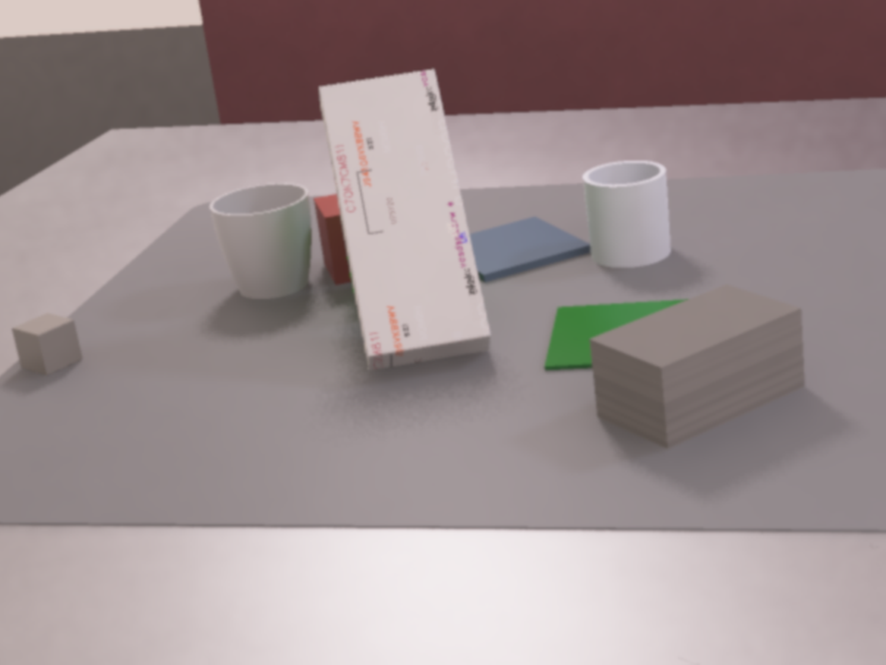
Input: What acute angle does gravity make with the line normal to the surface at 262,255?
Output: 82°
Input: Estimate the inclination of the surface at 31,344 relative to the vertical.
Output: 1°
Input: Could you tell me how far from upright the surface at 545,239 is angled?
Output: 90°
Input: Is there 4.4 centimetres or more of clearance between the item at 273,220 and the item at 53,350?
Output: yes
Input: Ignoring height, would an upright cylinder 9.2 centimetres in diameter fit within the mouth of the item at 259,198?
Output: no
